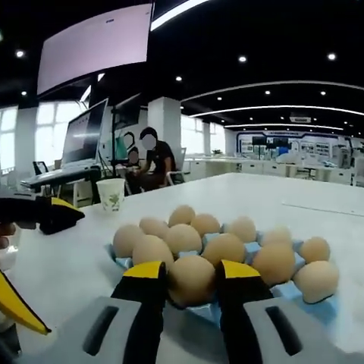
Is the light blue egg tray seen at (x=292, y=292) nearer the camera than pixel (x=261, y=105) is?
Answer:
yes
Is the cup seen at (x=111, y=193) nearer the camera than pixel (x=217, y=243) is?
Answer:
no
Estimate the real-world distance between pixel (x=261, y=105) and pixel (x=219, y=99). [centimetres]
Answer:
That's roughly 141.7 centimetres.
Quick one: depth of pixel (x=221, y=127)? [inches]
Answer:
It's about 217.4 inches away.
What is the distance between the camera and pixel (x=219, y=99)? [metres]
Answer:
Approximately 4.583 metres.
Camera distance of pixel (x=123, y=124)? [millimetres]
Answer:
It's roughly 1655 millimetres from the lens.
